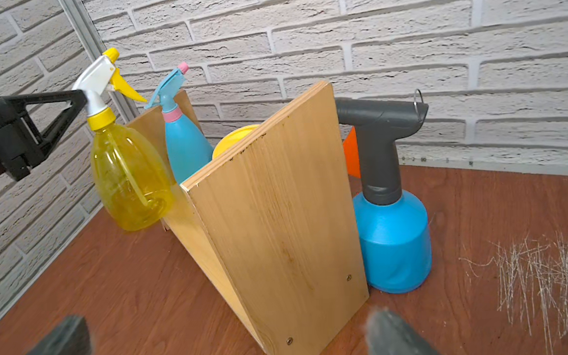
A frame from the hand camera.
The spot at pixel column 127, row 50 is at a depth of 740 millimetres.
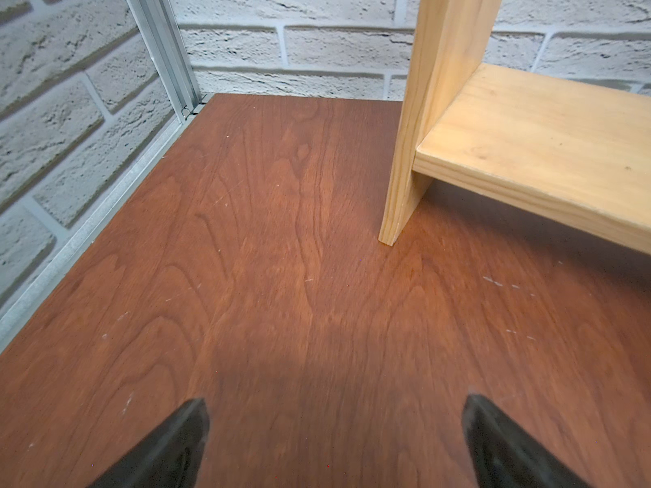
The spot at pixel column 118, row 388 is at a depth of 160 millimetres.
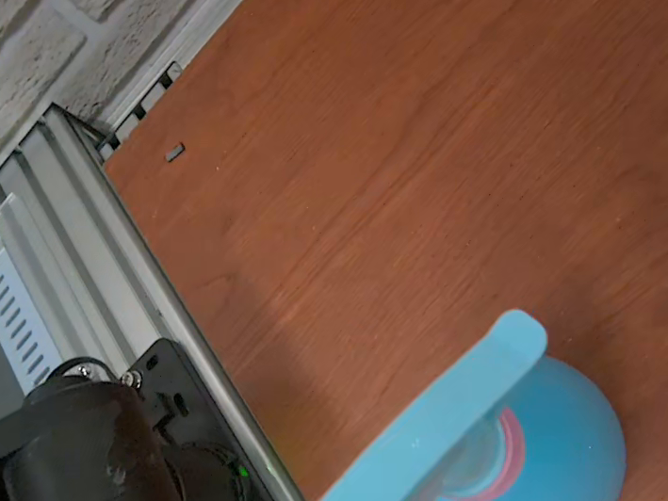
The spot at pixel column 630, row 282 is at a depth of 303 millimetres.
